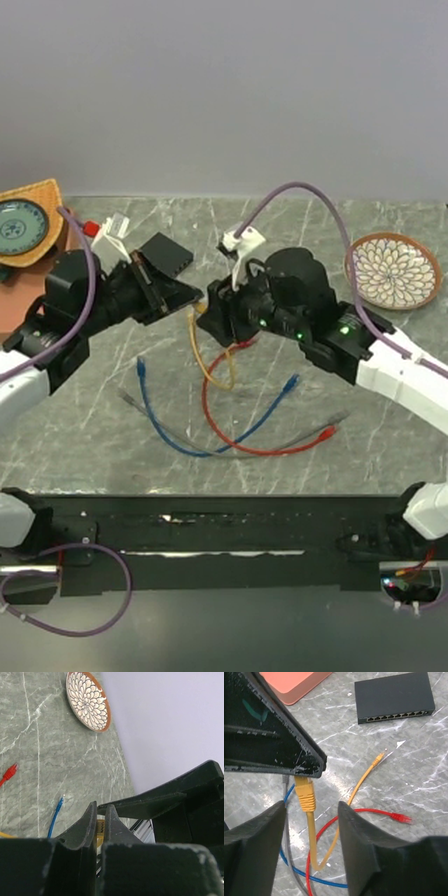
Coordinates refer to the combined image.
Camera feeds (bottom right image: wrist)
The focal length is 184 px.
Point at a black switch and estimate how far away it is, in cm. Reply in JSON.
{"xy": [393, 695], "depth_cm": 40.2}
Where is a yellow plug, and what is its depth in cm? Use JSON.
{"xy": [304, 792], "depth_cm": 13.5}
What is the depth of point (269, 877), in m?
0.10
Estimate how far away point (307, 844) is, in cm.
38.1
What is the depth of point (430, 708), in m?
0.38
